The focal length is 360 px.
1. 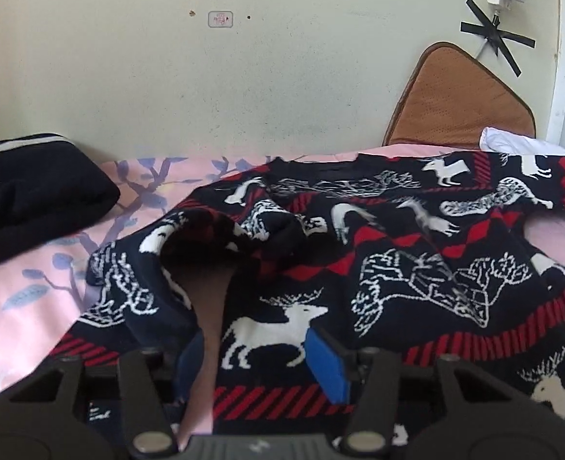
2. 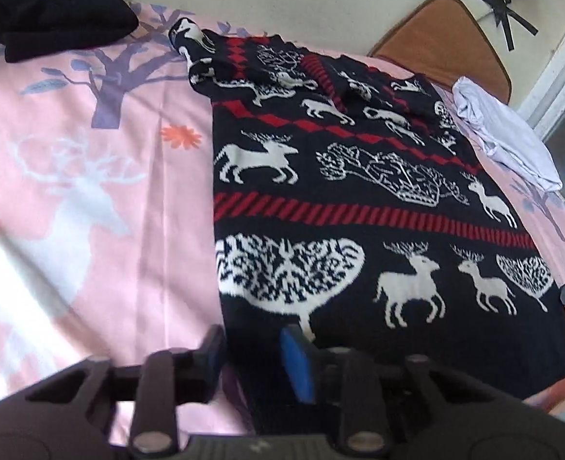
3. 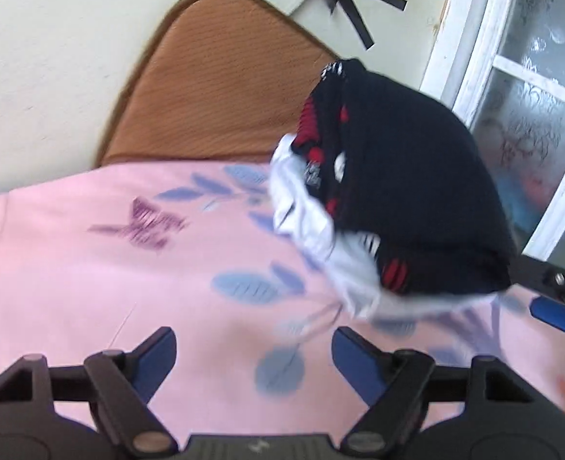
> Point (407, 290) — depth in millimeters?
249 millimetres
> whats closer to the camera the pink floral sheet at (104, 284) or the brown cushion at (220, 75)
the pink floral sheet
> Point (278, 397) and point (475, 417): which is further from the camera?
point (278, 397)
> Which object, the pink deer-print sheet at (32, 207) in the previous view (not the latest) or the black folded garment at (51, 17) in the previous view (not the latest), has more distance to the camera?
the black folded garment
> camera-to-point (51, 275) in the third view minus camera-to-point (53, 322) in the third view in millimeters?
27 millimetres
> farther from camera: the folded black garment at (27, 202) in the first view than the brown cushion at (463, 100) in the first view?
no
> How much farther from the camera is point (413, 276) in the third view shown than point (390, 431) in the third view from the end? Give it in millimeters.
192 millimetres
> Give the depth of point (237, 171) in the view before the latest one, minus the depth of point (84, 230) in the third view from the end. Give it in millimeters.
-44 millimetres
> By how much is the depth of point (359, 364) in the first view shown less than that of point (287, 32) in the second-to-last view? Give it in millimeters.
433 millimetres
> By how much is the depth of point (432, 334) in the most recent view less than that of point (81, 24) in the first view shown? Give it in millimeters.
95 millimetres
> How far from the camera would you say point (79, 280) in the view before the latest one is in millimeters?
162 millimetres
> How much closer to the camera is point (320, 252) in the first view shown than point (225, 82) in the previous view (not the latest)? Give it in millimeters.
56 millimetres
